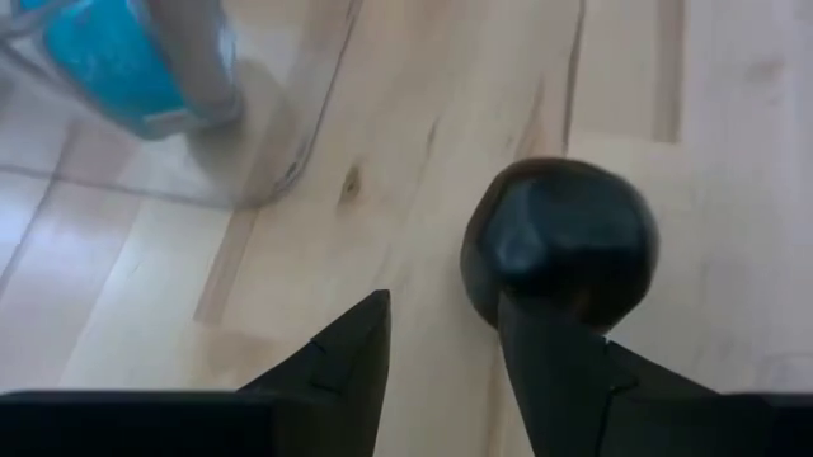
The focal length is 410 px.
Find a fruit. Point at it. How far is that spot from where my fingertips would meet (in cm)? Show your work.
Where the fingertips would meet: pixel (448, 303), depth ≈ 11.0 cm
Fruit: pixel (567, 241), depth ≈ 11.1 cm
Ahead = object depth - fingertip depth = 11.1 - 11.0 = 0.1 cm
Right of the fingertips ≈ 3.2 cm
Down from the fingertips ≈ -1.6 cm
Total distance = √(ahead² + right² + down²) = √(0.1² + 3.2² + (-1.6)²) = 3.6 cm
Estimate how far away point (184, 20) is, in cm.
14.4
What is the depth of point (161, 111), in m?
0.140
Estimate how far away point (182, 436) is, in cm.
3.6
